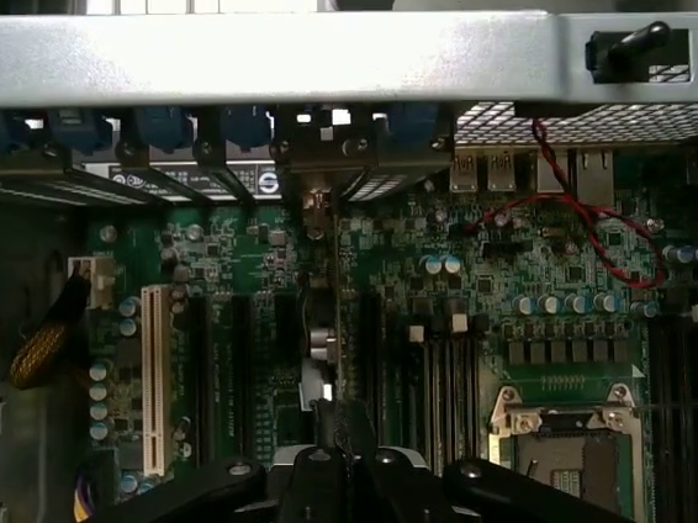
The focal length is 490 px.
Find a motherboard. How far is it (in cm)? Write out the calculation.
Location: (491, 342)
Opposite edges: (89, 338), (682, 338)
Size in pixels = 682 − 89 = 593 px
True size ≈ 29.1 cm
Depth = focal length × true size / size in pixels = 490 × 29.1 / 593 = 24.0 cm
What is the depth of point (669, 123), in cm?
17.0
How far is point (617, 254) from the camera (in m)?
0.24
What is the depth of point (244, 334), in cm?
23.4
